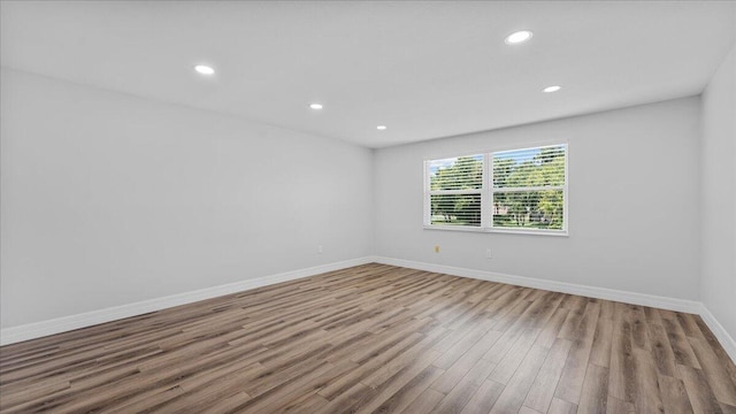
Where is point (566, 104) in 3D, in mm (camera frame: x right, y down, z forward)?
(2325, -1206, 3578)

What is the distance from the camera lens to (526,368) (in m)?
2.20

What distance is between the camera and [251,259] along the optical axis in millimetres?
4359

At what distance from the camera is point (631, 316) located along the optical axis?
3.23 meters

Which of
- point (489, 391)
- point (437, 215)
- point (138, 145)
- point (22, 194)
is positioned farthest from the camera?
point (437, 215)

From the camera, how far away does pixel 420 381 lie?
2033 mm

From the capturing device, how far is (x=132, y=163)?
333 cm

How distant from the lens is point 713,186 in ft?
9.35

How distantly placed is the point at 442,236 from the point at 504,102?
8.42ft

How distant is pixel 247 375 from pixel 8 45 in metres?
3.04

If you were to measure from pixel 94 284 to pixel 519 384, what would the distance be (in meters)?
3.93

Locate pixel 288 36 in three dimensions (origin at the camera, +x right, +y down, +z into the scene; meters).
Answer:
(-0.56, -1.21, 2.16)

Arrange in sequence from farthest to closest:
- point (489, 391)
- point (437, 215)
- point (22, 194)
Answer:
point (437, 215) > point (22, 194) > point (489, 391)

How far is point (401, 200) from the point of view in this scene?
19.8 feet

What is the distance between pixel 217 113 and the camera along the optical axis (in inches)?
158

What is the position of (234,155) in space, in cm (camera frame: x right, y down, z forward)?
(-184, -70, 419)

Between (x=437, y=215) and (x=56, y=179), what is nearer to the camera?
(x=56, y=179)

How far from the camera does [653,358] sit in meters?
2.35

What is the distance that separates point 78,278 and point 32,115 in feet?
5.15

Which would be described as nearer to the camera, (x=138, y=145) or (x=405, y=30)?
(x=405, y=30)

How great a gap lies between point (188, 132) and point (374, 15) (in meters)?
2.92

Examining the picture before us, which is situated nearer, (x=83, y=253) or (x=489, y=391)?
(x=489, y=391)

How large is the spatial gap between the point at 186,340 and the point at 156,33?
245 cm
